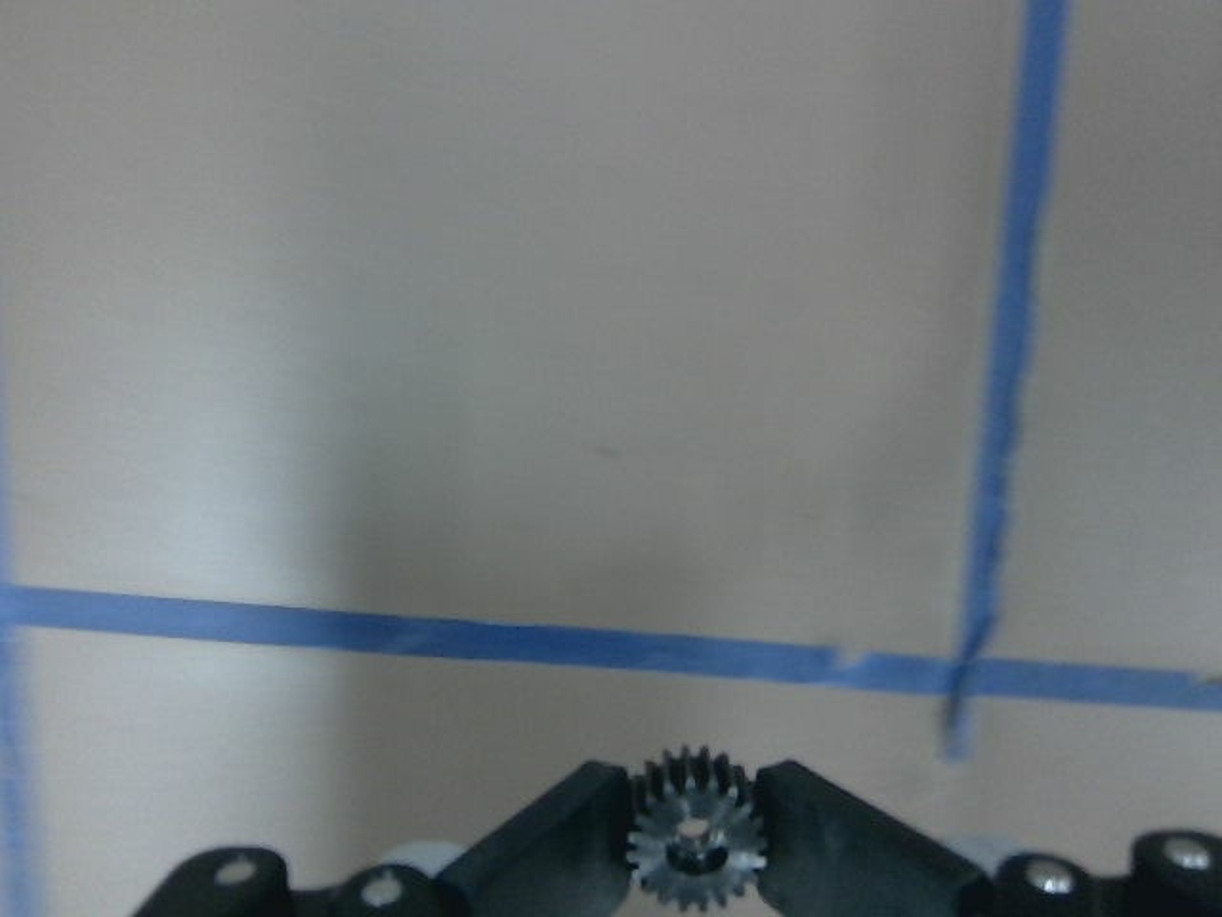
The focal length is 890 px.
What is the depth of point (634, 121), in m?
0.200
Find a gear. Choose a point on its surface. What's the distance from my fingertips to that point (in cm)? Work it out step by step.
Where the fingertips would meet: pixel (684, 779), depth ≈ 16.0 cm
Gear: pixel (707, 788), depth ≈ 13.3 cm
Forward = object depth - fingertip depth = 13.3 - 16.0 = -2.7 cm
Right of the fingertips ≈ 0.1 cm
Down from the fingertips ≈ -0.8 cm
Straight-line distance = √(forward² + right² + down²) = √((-2.7)² + 0.1² + (-0.8)²) = 2.8 cm
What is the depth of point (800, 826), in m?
0.120
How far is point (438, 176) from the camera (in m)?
0.203
